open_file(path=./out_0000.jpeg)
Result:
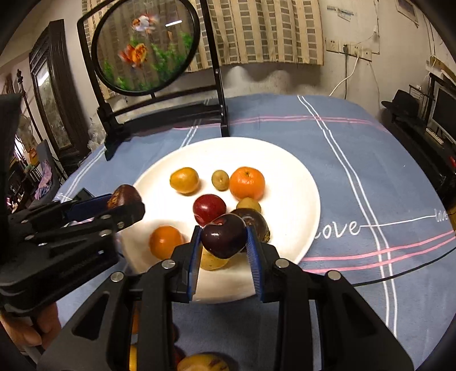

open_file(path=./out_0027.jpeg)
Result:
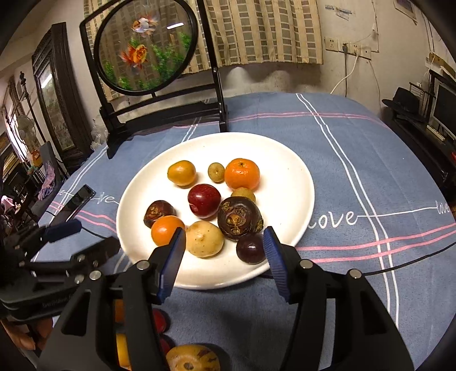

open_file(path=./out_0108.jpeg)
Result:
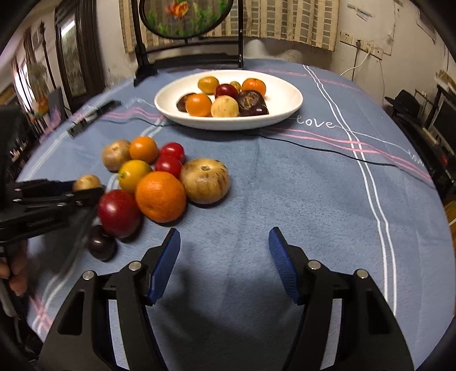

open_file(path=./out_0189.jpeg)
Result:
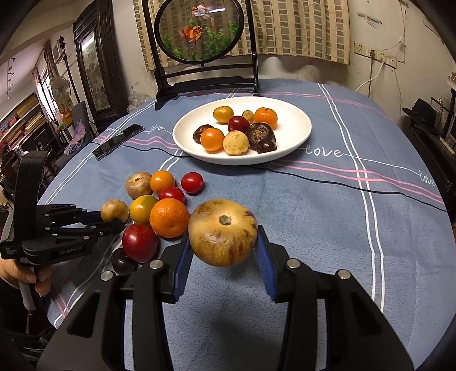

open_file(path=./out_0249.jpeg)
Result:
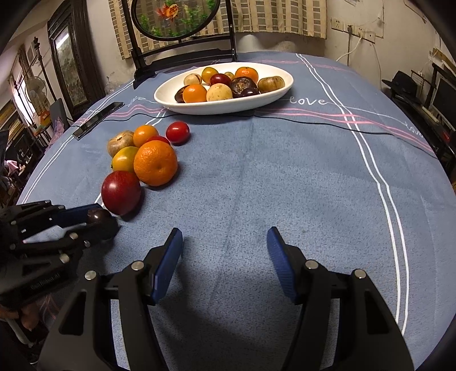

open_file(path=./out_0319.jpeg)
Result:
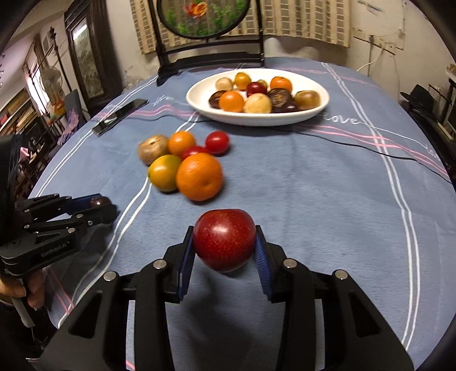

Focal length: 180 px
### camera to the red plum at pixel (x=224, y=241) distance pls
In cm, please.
9.2 centimetres

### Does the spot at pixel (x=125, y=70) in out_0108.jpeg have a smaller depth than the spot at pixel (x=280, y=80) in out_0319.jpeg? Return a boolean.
False

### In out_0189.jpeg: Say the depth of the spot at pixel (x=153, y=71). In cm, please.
117.2 centimetres

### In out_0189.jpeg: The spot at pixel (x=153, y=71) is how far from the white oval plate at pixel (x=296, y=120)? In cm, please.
143.1 centimetres

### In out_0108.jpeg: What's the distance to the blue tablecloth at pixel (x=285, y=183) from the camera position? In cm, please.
17.1 centimetres

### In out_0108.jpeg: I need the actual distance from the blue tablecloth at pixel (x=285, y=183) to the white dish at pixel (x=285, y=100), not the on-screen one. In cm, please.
19.0 centimetres

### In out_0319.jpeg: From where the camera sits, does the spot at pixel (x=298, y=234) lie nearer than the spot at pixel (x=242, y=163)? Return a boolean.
True

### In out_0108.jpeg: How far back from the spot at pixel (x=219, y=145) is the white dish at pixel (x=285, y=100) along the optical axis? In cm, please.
6.2 centimetres

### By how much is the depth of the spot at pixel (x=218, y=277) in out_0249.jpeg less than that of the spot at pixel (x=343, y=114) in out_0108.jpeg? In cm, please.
14.9 centimetres

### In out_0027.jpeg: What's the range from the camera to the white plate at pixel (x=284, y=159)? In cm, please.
23.5 centimetres

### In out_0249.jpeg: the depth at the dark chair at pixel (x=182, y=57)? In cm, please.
45.7 centimetres

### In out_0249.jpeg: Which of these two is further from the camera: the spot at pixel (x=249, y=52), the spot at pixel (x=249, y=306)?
The spot at pixel (x=249, y=52)

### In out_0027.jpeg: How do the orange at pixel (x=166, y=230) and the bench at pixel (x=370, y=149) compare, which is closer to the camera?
The orange

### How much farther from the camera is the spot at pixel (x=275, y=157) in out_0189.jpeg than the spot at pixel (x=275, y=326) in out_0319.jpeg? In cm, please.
13.4 centimetres

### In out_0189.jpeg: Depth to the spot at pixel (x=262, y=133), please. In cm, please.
25.7 centimetres

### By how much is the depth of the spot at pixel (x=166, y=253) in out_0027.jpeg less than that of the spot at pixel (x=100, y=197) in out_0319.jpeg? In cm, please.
7.8 centimetres

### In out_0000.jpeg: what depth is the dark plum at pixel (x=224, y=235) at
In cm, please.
10.2 centimetres

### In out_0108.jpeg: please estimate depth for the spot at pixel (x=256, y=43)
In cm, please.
81.5 centimetres

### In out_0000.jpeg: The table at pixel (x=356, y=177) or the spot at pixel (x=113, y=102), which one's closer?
The table at pixel (x=356, y=177)

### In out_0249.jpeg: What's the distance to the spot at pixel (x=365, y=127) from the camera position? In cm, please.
18.4 centimetres

